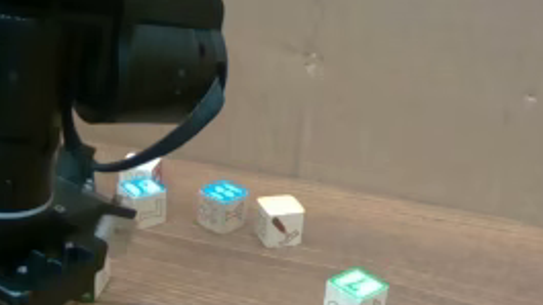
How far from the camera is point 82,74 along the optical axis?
0.923 ft

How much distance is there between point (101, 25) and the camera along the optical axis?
0.904 ft

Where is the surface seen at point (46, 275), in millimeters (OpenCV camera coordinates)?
(-98, 54, 283)

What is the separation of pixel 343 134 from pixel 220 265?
0.203 meters

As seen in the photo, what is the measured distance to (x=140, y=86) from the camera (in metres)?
0.283

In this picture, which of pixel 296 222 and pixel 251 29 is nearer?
pixel 296 222

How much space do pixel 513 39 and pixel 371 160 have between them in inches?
6.37

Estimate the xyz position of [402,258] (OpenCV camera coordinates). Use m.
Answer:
(0.103, 0.085, 0.524)

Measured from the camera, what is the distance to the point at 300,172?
65.8cm

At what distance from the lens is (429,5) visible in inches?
22.52

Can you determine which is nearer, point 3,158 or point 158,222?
point 3,158

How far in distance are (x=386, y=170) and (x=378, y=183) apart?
1.5 centimetres

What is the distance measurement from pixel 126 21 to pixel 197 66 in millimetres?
40

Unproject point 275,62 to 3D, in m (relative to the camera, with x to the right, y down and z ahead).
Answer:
(0.004, -0.083, 0.630)

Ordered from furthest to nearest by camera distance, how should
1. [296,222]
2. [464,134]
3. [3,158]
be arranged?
[464,134]
[296,222]
[3,158]

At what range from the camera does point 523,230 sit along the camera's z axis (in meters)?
0.590

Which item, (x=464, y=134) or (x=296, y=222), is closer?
(x=296, y=222)

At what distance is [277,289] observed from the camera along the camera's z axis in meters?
0.467

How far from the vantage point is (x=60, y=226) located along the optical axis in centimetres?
31.3

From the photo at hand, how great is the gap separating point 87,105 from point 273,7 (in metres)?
0.355

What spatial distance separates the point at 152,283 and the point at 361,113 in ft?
0.862

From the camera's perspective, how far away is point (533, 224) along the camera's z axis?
23.64 inches

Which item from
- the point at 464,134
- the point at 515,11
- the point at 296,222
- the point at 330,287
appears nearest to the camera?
the point at 330,287
